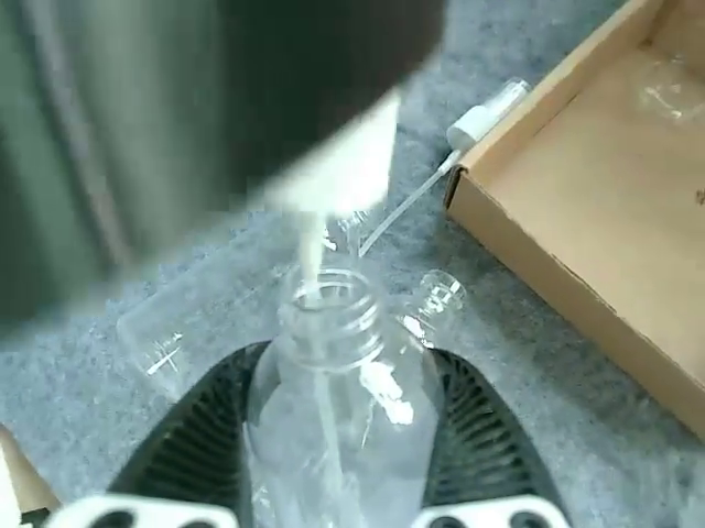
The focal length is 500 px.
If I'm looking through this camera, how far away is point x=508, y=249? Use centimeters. Roughly 20 cm from the viewpoint.
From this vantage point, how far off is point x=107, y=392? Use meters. It's roughly 0.21 m from the lens.
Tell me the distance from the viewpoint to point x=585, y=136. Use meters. 0.24 m from the camera.
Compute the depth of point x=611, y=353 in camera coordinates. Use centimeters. That's 20 cm.
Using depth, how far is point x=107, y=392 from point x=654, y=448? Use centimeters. About 22 cm, straight-line.
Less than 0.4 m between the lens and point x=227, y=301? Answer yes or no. yes
